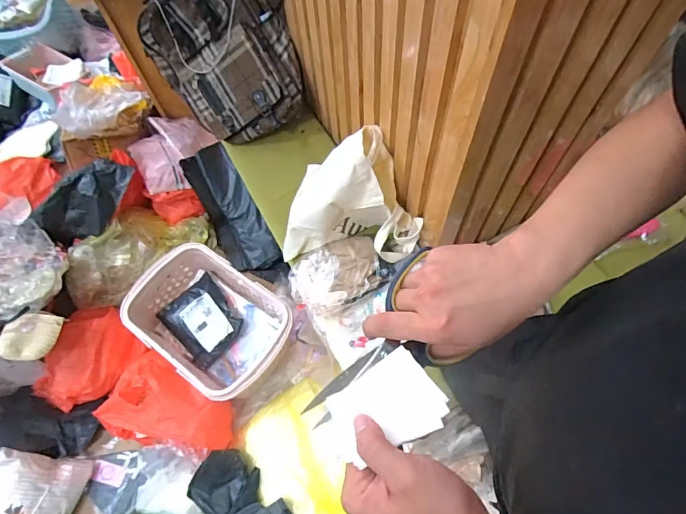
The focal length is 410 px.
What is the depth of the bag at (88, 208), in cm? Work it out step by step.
Opposite edges: (125, 165), (54, 243)
Real span ≈ 32.3 cm
Span in pixels = √((125 − 54)² + (243 − 165)²) = 105 px
Depth = focal length × real span ÷ span in pixels = 410 × 32.3 ÷ 105 = 126.1 cm
